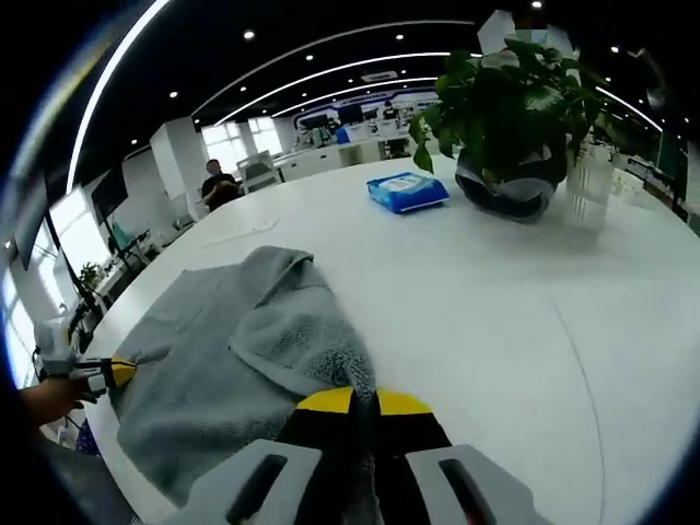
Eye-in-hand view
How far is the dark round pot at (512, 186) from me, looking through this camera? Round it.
approximately 25 centimetres
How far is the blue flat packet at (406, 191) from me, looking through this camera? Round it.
approximately 37 centimetres
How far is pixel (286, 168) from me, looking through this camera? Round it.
approximately 249 centimetres
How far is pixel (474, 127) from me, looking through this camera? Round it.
approximately 22 centimetres
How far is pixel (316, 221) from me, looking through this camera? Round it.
approximately 44 centimetres
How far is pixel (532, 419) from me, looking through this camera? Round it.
approximately 10 centimetres
